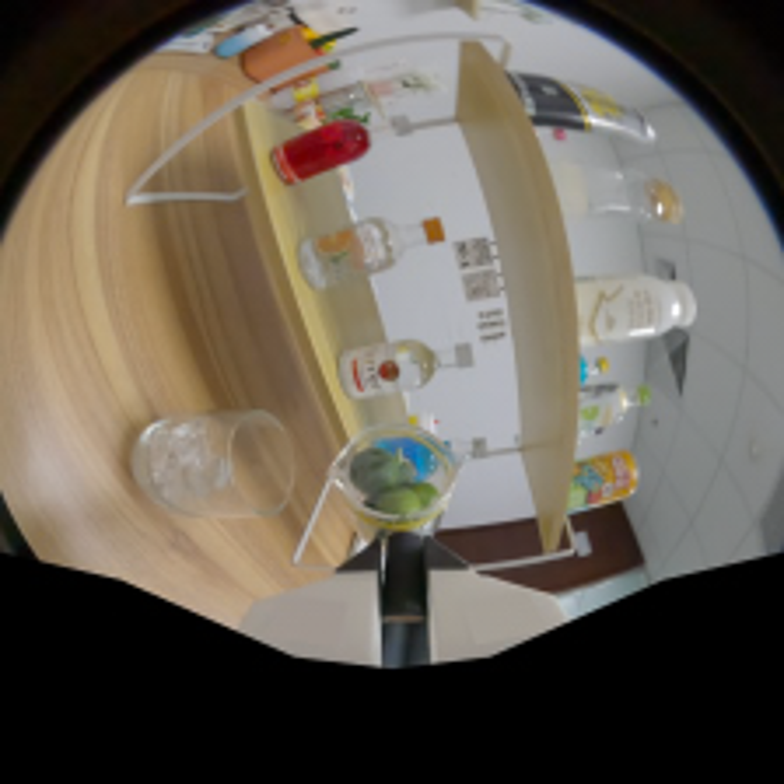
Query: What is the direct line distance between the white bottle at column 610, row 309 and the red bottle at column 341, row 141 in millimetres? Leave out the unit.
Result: 213
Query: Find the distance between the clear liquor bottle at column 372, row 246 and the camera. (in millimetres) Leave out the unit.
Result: 176
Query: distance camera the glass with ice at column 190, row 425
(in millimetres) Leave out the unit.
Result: 152
